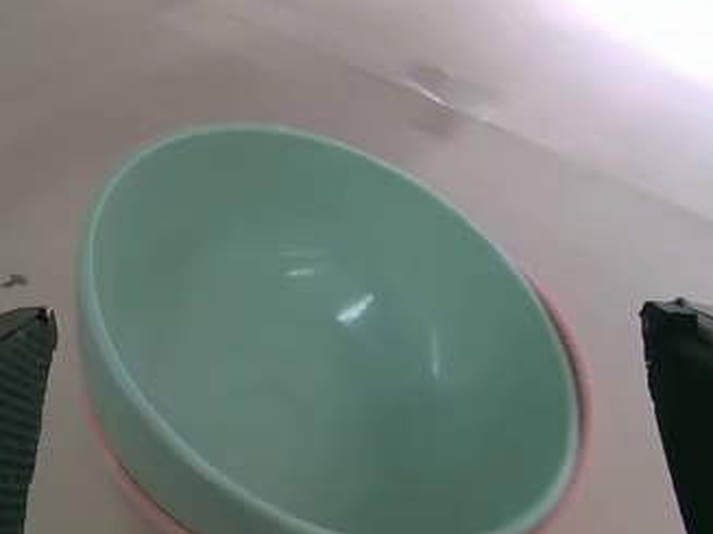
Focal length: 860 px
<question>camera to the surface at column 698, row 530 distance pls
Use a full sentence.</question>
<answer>The estimated depth of the surface at column 698, row 530 from the camera is 9.1 centimetres.</answer>
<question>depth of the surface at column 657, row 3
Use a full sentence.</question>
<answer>In camera coordinates, the surface at column 657, row 3 has a depth of 51.7 centimetres.</answer>
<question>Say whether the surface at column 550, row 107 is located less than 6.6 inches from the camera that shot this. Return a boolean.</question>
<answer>False</answer>
